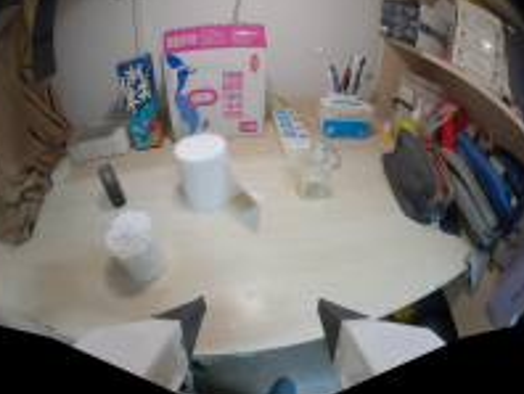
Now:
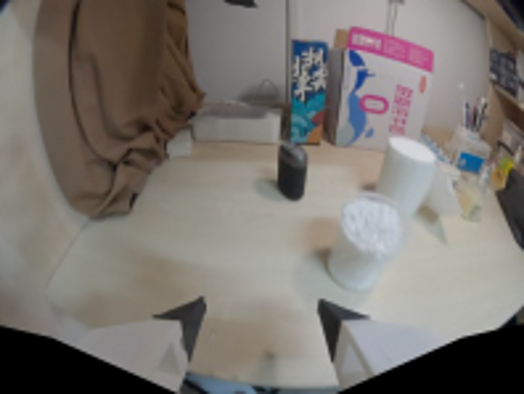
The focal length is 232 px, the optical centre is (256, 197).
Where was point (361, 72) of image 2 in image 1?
[181, 72]
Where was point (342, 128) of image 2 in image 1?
[176, 126]
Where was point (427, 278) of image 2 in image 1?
[215, 270]
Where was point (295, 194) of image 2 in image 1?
[119, 203]
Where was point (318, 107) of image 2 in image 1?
[149, 114]
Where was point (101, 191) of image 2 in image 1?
[13, 226]
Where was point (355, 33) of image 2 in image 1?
[169, 36]
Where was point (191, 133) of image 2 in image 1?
[69, 158]
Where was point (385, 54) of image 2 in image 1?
[203, 46]
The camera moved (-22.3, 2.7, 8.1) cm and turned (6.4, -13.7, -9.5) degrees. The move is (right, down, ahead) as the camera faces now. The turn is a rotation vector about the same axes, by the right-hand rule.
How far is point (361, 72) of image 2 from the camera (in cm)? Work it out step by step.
In image 1: (181, 72)
Lens distortion: too large to triangulate
Depth ≈ 38.6 cm
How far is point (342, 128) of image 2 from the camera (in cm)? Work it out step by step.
In image 1: (176, 126)
Lens distortion: too large to triangulate
Depth ≈ 46.9 cm
